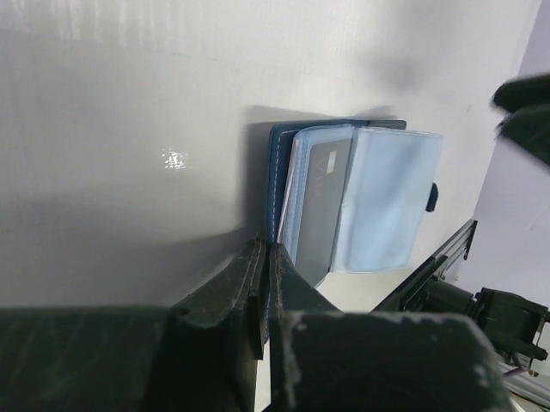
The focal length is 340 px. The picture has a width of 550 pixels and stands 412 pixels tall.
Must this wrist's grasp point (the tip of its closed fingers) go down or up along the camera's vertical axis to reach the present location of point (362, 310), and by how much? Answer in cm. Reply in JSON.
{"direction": "down", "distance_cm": 8.4}

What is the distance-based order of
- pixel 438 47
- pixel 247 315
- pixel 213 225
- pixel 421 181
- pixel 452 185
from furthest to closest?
pixel 452 185, pixel 438 47, pixel 421 181, pixel 213 225, pixel 247 315

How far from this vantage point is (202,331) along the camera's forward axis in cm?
4.3

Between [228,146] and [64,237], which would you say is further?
[228,146]

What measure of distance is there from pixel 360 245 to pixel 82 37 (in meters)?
0.184

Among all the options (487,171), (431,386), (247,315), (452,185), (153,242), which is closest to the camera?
(431,386)

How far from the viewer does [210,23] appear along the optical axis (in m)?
0.112

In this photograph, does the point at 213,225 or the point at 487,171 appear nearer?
the point at 213,225

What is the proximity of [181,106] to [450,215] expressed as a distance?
50.0 cm

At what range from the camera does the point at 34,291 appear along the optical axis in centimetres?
9.5

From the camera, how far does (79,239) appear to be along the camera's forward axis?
0.100 metres

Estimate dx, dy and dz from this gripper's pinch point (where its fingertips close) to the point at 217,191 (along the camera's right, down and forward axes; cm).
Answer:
(-2.0, -2.3, -1.2)

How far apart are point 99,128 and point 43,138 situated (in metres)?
0.014

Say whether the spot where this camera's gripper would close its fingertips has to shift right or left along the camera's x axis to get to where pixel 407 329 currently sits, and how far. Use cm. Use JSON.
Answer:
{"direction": "right", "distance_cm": 1.7}

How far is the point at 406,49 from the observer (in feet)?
0.750

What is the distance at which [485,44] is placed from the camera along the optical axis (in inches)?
14.76

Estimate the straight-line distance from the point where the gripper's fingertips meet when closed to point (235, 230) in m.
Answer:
0.016

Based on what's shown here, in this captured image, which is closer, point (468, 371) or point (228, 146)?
point (468, 371)

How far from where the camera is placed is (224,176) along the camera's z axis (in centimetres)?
13.8

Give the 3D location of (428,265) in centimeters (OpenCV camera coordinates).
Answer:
(22.3, 8.5, 49.4)

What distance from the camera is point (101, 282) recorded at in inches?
4.33

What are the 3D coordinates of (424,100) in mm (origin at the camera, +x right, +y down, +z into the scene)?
(123, -90, 281)

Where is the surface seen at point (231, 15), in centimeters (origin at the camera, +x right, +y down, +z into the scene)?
(-1.6, -6.8, 11.7)

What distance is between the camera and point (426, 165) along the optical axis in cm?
21.8

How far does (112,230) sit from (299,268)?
0.100 metres

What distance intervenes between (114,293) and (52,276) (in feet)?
0.072

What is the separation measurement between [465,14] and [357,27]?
0.619 feet
